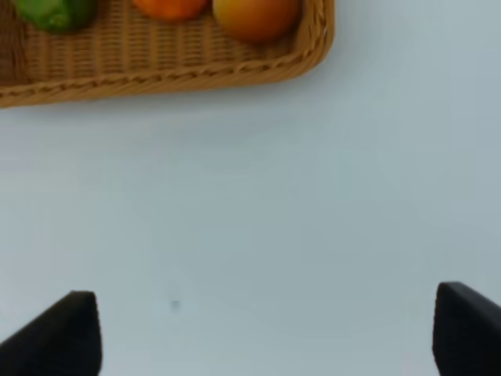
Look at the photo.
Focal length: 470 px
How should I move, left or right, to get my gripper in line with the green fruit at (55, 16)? left
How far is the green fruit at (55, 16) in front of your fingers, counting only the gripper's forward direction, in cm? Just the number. 30.6
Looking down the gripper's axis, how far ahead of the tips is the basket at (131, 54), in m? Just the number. 0.333
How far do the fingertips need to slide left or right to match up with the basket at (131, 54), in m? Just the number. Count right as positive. -0.107
